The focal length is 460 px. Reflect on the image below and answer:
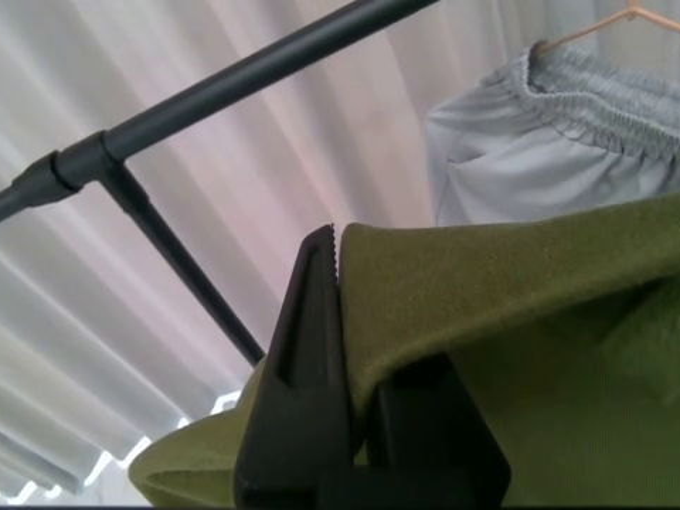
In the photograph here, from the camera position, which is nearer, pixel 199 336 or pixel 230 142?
pixel 230 142

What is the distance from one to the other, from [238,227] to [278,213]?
11.9 centimetres

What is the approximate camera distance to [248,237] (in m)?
1.26

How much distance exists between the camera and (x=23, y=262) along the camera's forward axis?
112.7cm

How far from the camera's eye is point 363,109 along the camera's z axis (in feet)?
3.49

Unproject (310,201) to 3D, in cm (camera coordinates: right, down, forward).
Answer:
(-7.7, -13.9, 120.5)

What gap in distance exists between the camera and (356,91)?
103.1 cm

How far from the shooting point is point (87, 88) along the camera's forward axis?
92.4 cm

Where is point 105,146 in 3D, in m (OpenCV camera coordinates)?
(-0.182, -0.085, 0.345)

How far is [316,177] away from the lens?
3.786ft

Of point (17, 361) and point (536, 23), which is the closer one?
point (536, 23)

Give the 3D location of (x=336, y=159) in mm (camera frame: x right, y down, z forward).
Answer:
(-10, -229, 1113)

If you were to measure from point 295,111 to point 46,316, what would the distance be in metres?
0.90

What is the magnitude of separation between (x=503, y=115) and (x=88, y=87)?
0.86 meters

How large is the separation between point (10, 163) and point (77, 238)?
24.2 cm

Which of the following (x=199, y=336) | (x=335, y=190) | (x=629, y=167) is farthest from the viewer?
(x=199, y=336)

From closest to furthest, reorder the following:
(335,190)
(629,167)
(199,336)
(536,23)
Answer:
(629,167) < (536,23) < (335,190) < (199,336)

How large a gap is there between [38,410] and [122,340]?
44.0cm

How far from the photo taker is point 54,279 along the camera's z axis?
1182mm

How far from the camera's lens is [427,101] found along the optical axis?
1054 mm

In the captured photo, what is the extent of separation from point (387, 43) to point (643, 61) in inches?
22.33

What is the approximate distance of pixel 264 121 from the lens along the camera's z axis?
3.430ft

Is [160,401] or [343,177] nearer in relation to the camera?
[343,177]
